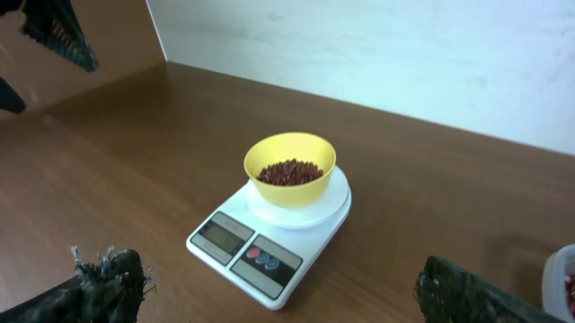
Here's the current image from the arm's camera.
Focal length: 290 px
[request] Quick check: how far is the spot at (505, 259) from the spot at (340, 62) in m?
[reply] approx. 0.477 m
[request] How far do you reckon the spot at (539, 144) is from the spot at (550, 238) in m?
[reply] approx. 0.220 m
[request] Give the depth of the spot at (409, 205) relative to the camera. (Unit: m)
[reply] approx. 0.416 m
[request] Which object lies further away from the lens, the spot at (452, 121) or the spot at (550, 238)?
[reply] the spot at (452, 121)
